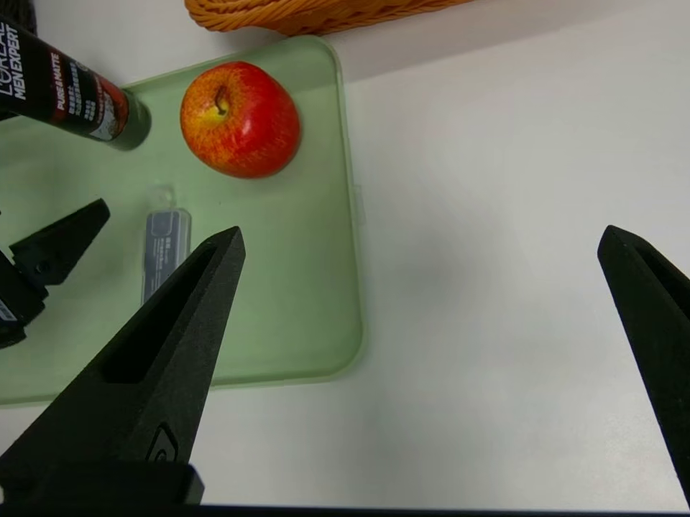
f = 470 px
measured depth of the apple: 31 centimetres
the apple measured width: 8 centimetres
